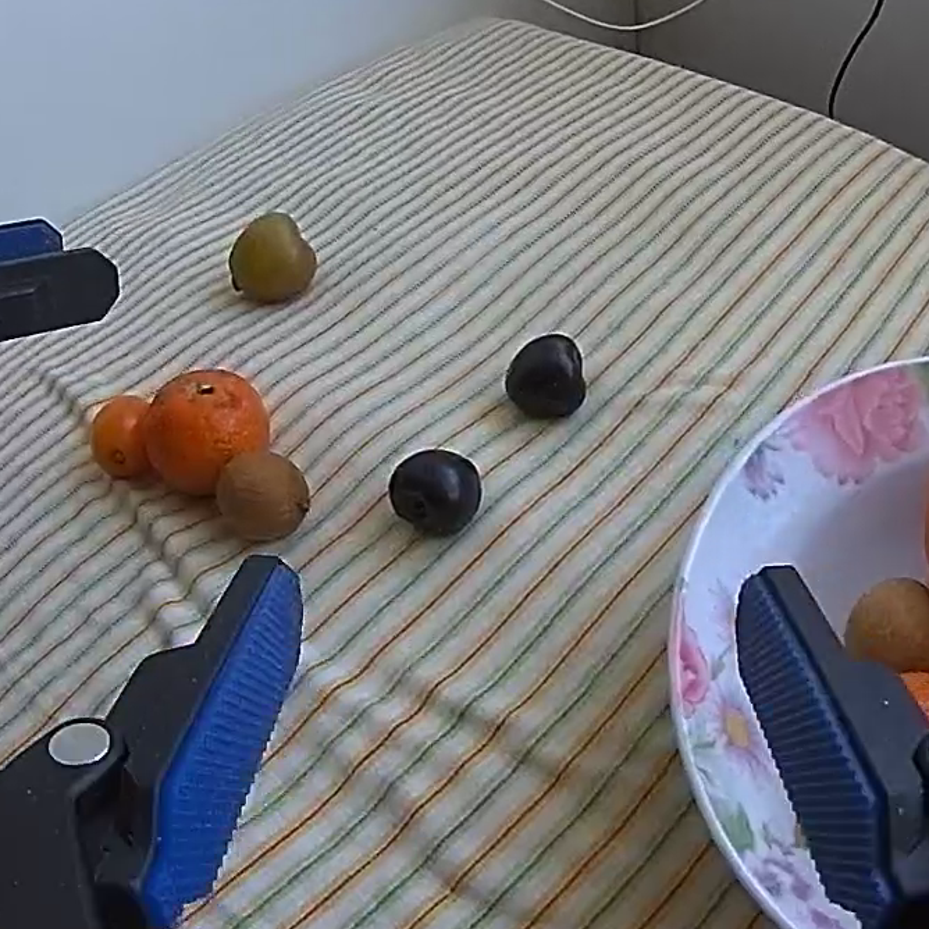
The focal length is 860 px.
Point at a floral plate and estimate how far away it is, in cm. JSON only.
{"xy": [835, 480], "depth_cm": 20.7}
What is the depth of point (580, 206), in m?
0.35
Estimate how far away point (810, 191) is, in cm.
33.0
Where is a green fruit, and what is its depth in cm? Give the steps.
Position in the image: (270, 260)
Edges: (231, 280), (306, 242)
Size in pixels = √((306 − 231)² + (280 − 242)²) = 84 px
Actual size ≈ 3.3 cm
Distance = focal length × actual size / size in pixels = 860 × 3.3 / 84 = 33.8 cm
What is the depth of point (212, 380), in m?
0.25
